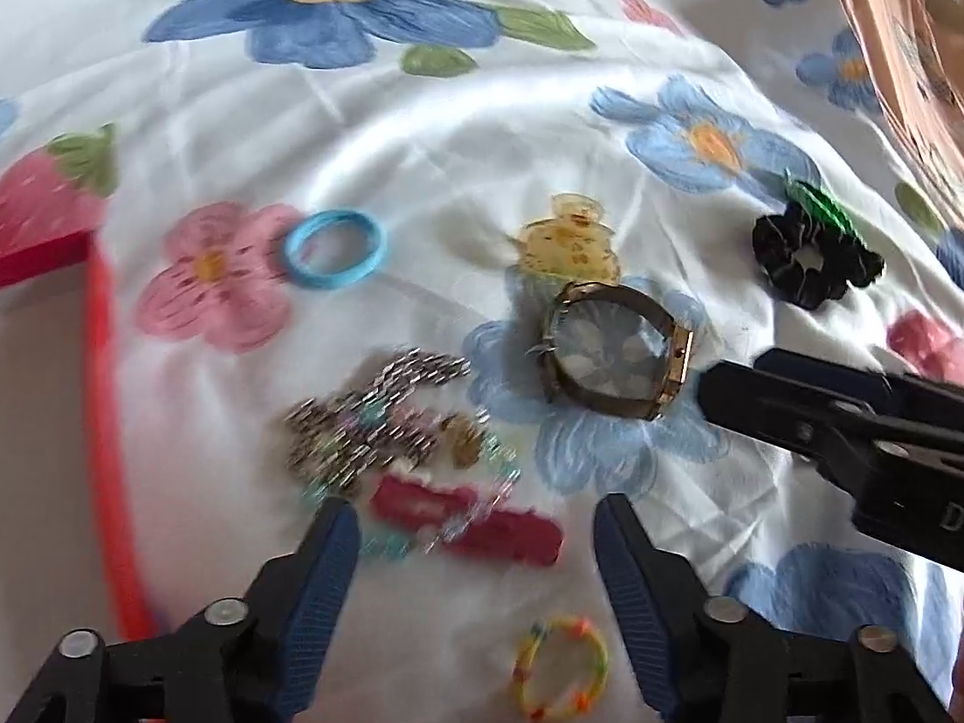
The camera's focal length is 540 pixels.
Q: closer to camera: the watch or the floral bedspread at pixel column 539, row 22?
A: the watch
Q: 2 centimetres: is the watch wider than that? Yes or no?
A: yes
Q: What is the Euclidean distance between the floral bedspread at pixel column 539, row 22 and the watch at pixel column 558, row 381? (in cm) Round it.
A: 33 centimetres
